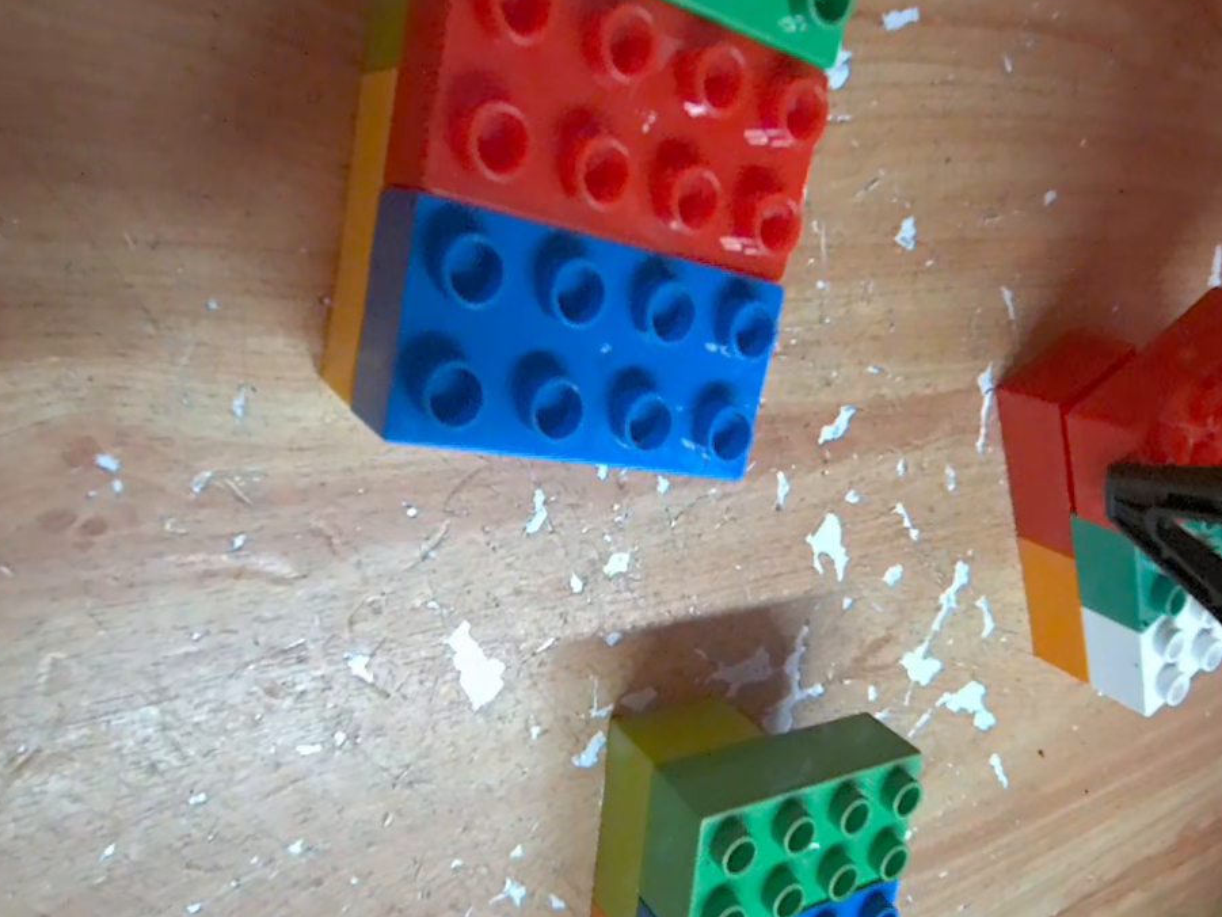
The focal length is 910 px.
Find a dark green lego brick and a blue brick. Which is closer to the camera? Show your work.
Dark green lego brick: at (776, 820), depth: about 19.4 cm
Blue brick: at (551, 345), depth: about 13.4 cm
Depths: 13.4 < 19.4
Closer to the camera: blue brick
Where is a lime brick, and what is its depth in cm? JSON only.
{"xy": [650, 739], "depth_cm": 20.9}
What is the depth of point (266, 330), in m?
0.152
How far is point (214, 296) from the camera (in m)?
0.146
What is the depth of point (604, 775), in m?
0.219
